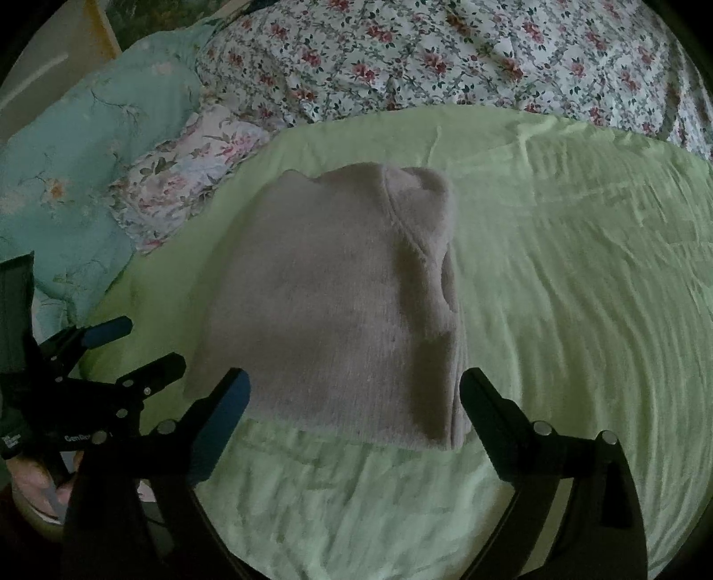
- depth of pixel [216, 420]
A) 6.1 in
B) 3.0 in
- B)
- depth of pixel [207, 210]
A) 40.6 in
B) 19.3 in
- B)
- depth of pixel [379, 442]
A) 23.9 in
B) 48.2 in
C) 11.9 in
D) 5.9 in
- D)
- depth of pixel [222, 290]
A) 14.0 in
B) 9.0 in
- B)
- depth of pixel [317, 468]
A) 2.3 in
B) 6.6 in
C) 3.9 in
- B)
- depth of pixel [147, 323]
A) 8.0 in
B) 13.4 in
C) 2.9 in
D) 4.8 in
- B)
